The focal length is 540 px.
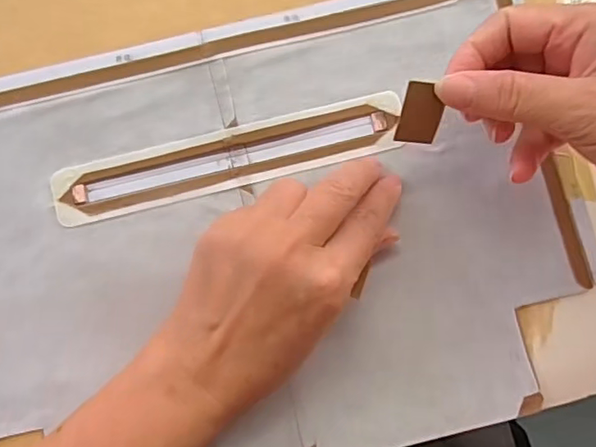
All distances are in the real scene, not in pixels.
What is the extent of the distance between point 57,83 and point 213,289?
15.2cm

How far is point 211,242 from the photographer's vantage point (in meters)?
0.260

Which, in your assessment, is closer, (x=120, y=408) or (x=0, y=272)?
(x=120, y=408)

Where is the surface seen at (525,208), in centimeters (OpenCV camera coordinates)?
(12.7, -0.9, 31.8)

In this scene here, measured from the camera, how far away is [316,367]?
1.028 ft

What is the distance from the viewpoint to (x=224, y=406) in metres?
0.257

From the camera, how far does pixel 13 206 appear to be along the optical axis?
0.949 feet

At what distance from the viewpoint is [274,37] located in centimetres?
30.4

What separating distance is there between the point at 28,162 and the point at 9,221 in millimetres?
34

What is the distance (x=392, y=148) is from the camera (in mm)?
313

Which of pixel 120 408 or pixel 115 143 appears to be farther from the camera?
pixel 115 143

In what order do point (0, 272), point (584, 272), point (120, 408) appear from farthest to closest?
point (584, 272)
point (0, 272)
point (120, 408)

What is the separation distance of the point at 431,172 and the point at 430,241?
3.9cm

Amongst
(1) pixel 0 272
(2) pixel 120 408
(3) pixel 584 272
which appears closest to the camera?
(2) pixel 120 408

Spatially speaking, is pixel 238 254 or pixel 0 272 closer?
pixel 238 254

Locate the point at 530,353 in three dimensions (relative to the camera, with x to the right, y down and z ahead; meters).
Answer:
(0.127, 0.070, 0.321)

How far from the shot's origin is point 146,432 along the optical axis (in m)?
0.243

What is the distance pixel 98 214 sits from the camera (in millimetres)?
298

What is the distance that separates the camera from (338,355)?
31.6cm

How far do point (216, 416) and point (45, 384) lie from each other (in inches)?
4.04

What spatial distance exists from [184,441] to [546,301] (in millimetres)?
209

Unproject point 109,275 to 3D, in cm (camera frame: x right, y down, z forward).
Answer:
(-10.6, 2.9, 30.0)

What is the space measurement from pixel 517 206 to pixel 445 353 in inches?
3.61
